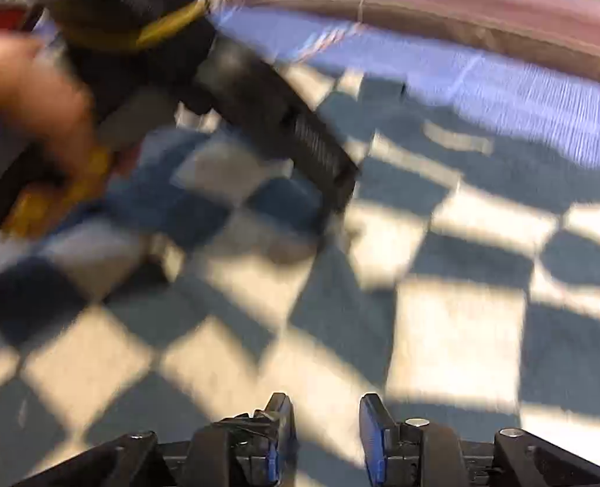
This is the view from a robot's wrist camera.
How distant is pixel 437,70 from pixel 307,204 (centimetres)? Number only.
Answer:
22.6
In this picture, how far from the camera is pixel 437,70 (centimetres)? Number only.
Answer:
36.3
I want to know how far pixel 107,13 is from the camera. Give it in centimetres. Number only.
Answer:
11.6
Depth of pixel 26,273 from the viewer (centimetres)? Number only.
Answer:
20.3
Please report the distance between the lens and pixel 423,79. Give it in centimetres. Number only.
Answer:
35.1
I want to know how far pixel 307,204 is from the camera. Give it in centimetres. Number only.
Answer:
23.0
